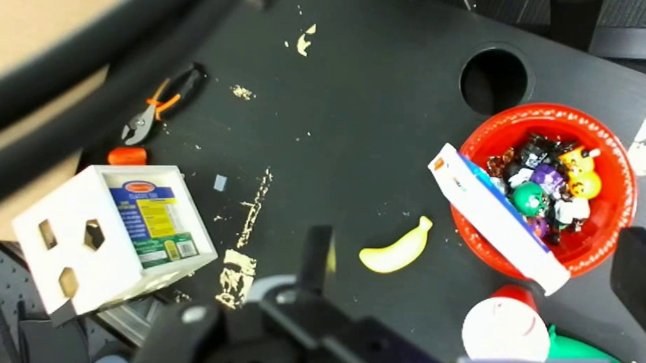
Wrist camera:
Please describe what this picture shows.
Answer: A dark, worn work surface is seen from above, holding a toy banana, a red bowl of small colourful items with a long white box leaning on it, a white box with cut-out holes, a pair of pliers and a few other objects.
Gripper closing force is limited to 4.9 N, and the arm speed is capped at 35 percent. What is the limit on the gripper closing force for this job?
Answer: It is 4.9 N.
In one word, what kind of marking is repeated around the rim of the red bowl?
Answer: Dots
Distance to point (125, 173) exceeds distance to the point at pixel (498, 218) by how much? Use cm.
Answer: 17.4 centimeters
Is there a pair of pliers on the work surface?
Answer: Yes, there is.
